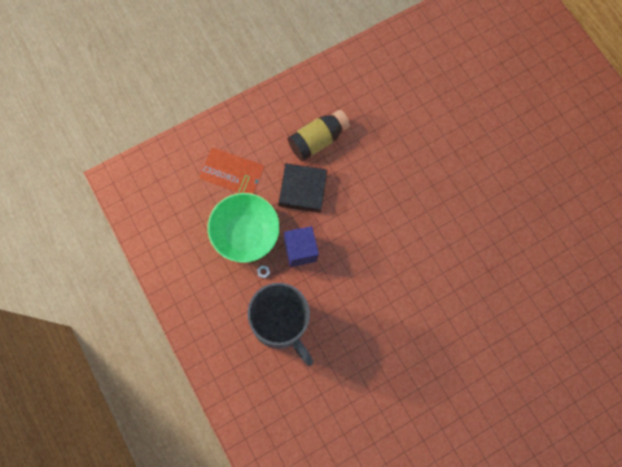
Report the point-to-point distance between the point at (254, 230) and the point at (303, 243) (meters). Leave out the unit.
0.090
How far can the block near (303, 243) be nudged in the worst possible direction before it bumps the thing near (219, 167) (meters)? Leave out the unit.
0.083
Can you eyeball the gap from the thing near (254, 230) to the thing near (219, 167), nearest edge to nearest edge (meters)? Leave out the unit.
0.021
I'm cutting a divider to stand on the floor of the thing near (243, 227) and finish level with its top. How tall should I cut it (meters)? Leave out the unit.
0.033
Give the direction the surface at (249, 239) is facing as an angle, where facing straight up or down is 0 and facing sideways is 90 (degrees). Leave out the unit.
0
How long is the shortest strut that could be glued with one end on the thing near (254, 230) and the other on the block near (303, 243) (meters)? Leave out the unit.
0.009
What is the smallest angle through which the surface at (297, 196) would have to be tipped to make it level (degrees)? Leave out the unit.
0
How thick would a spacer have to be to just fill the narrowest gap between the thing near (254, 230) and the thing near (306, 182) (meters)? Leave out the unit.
0.016
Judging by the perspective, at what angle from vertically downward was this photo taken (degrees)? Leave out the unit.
15
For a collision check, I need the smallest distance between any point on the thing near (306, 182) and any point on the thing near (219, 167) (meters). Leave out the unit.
0.031
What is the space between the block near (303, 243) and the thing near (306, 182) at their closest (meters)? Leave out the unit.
0.035
